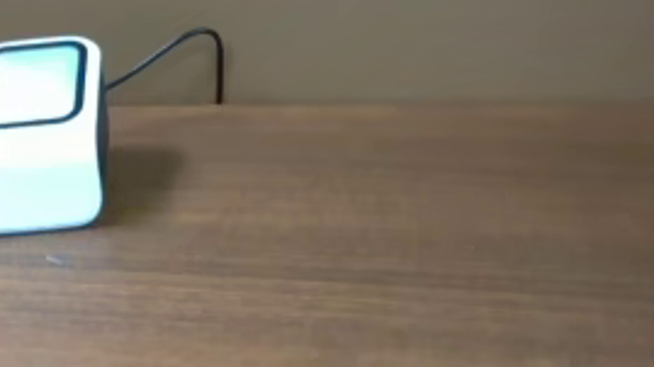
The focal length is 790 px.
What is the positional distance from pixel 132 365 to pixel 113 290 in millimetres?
64

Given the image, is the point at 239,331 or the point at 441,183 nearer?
the point at 239,331

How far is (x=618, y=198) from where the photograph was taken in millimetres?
499

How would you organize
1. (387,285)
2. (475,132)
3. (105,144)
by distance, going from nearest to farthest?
(387,285) → (105,144) → (475,132)

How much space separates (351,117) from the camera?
2.009 ft

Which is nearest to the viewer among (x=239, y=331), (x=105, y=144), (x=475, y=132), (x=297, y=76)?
(x=239, y=331)

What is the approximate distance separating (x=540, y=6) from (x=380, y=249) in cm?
24.6

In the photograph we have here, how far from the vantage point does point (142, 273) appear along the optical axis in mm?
440

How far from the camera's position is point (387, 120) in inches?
23.85

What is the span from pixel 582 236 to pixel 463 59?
0.646 feet

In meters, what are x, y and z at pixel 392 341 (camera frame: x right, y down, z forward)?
(0.030, 0.075, 0.390)

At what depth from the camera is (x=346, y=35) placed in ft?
1.995

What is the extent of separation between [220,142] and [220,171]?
0.044 m

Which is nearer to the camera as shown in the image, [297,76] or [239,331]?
[239,331]

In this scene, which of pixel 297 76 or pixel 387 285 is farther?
pixel 297 76

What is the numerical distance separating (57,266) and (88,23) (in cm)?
24.8

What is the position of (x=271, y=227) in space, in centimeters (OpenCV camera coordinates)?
(-3.5, 2.6, 47.9)

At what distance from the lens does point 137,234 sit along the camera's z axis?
476 mm

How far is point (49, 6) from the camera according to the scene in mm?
609

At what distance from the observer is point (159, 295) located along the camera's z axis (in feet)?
1.385

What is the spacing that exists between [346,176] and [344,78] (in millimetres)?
123

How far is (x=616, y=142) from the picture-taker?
0.563 meters

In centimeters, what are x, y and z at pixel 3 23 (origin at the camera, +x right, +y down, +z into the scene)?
(-26.7, -13.2, 61.9)
